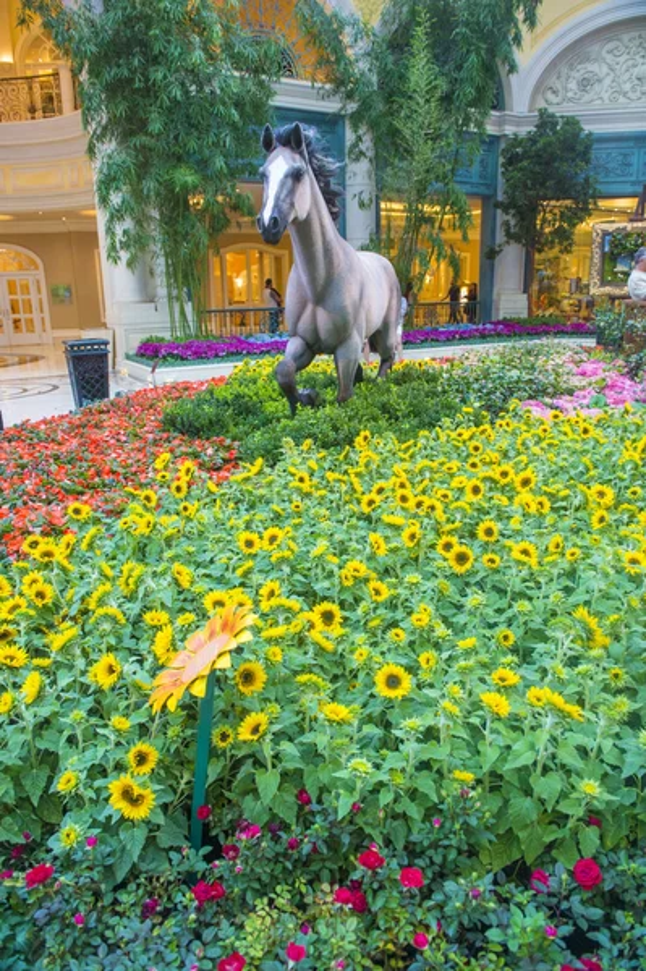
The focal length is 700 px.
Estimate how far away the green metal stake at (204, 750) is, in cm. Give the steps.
Endpoints: (210, 673), (195, 850)
Physical span ≈ 34.4 cm
Span in the image = √((210 - 195)² + (850 - 673)²) = 178 px
Depth = focal length · physical span / span in the image = 700 · 34.4 / 178 = 135.3 cm
